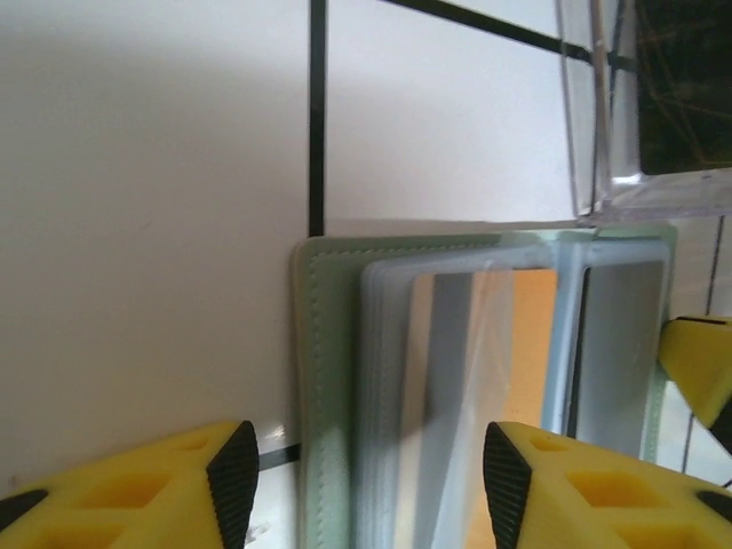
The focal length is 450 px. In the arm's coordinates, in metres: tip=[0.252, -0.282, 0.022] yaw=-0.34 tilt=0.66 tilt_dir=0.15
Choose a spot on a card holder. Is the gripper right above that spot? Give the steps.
Card holder: at (329, 343)
Going straight down, the gripper lands at: (340, 419)
Offset right in the image ≈ -0.001 m
Offset up in the image ≈ 0.019 m
Image right, in the arm's axes = (cos(yaw), sin(yaw)) = (cos(-0.34), sin(-0.34)) = (0.943, -0.333)
Image up, in the arm's axes = (-sin(yaw), cos(yaw)) = (0.333, 0.943)
Move = offset right * image right + offset up * image up = -0.001 * (0.943, -0.333) + 0.019 * (0.333, 0.943) = (0.005, 0.018) m
New position = tip + move = (0.252, -0.282) + (0.005, 0.018) = (0.257, -0.264) m
Distance to move = sqrt(0.005^2 + 0.018^2) = 0.019 m
Lined up (within 0.02 m)? 0.019 < 0.02, so yes
